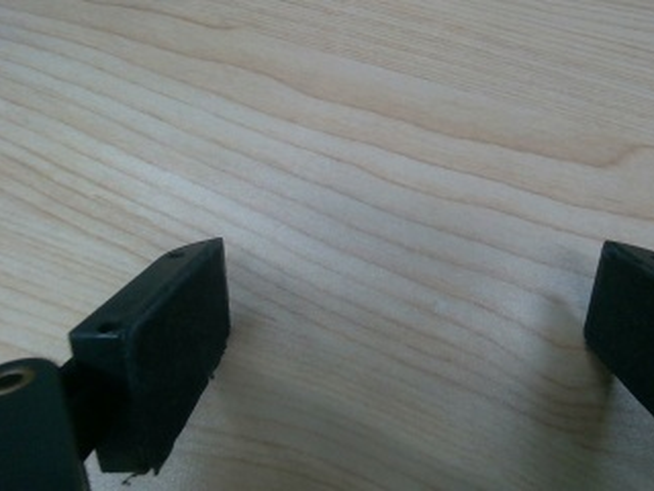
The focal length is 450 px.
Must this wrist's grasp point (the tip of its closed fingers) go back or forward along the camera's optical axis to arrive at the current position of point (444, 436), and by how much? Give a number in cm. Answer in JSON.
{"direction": "back", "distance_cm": 2.2}

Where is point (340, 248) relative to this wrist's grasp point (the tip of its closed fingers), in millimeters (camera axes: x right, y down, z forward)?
(-15, -6, 0)

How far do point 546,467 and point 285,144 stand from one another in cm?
10.2

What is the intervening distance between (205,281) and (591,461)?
3.28 inches

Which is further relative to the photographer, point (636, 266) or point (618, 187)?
point (618, 187)

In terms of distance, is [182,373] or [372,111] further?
[372,111]

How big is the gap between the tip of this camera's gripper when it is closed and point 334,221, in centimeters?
2.1

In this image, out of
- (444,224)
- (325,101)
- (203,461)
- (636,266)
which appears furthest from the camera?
(325,101)

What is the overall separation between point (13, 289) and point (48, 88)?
69mm

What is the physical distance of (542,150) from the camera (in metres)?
0.12

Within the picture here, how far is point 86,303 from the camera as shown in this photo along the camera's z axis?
0.11 metres

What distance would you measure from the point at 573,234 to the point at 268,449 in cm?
8.8

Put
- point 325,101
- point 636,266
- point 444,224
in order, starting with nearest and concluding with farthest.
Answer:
point 636,266
point 444,224
point 325,101

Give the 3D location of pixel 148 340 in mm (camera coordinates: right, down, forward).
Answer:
(-25, 13, 65)

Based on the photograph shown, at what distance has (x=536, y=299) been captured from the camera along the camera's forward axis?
0.331 feet

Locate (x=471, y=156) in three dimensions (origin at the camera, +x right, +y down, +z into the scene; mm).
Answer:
(40, -25, 121)

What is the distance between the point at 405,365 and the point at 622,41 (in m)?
0.13

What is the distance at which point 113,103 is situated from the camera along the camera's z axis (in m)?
0.14

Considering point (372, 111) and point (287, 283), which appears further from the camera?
point (372, 111)

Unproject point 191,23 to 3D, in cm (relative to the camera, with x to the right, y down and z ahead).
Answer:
(-4.7, -7.7, 15.7)

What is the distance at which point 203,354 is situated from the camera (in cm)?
8.1

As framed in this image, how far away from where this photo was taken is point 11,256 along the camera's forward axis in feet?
0.39

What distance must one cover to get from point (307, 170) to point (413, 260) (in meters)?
0.04

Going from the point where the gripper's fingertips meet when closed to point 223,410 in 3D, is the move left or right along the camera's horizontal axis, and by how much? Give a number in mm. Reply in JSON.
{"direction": "left", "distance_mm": 40}

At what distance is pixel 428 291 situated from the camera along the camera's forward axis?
10.4 cm

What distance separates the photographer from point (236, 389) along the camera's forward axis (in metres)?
0.10

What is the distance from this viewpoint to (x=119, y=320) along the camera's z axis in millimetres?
63
